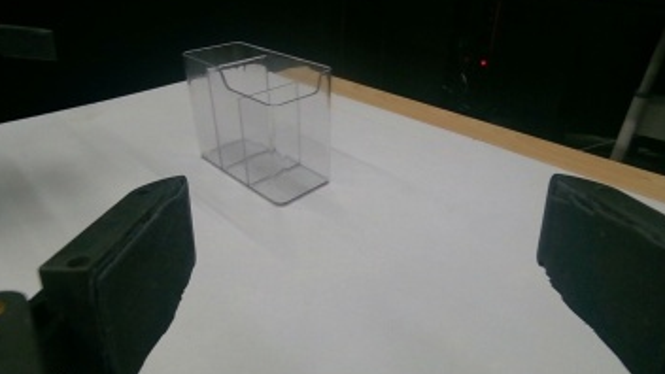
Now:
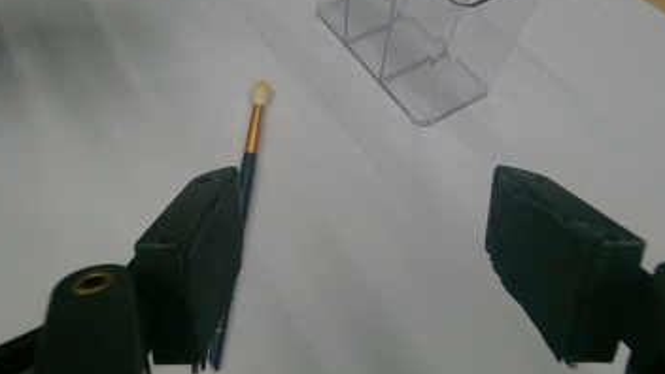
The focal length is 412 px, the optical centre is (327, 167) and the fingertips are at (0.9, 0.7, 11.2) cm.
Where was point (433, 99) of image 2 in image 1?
[288, 189]
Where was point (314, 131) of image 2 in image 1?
[198, 222]
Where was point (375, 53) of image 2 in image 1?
[243, 171]
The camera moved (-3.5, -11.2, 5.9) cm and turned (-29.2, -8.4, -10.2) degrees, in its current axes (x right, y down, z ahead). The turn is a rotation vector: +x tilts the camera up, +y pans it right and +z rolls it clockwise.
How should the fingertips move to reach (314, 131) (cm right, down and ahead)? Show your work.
Match in image 1: (198, 222)
Lens distortion: small
With the camera's turn undone = (198, 222) rotated by (29.2, 8.4, 10.2) degrees = (267, -14)
Disparity in y = -14 - 131 = -145 px
Pixels from centre = -14 - 167 = -181 px
Depth = (focal length * move down - pixels from centre * move ahead) / disparity = (412 * (-11.2) - (-181) * 5.9) / (-145) = (-4614.4 - (-1067.9)) / (-145) = -3546.5 / (-145) = 24.5 cm
Right of the camera = (x - centre x) * depth / focal length = (314 - 327) * 24.5 / 412 = -0.8 cm
Down from the camera = (y - centre y) * depth / focal length = (131 - 167) * 24.5 / 412 = -2.1 cm
Offset = (right, down, depth) - fingertips = (-0.8, -2.1, 24.5) - (0.9, 0.7, 11.2) = (-1.7, -2.8, 13.3) cm
Between the fingers? no
